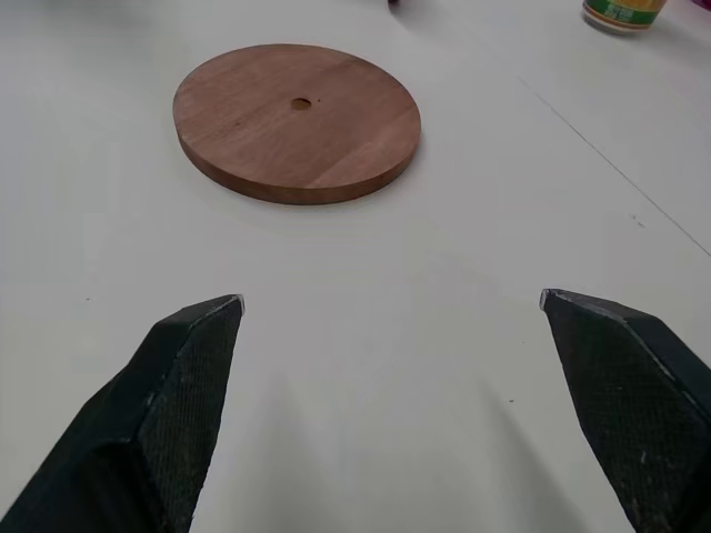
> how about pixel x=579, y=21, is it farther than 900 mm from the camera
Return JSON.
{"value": false}
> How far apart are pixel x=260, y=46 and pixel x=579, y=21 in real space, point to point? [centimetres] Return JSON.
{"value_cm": 32.1}
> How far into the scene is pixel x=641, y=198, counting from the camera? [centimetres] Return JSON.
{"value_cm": 27.1}
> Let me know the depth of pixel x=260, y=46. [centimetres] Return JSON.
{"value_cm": 29.0}
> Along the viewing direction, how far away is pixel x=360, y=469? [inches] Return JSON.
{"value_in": 5.9}
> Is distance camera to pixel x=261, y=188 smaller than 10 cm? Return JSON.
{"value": false}
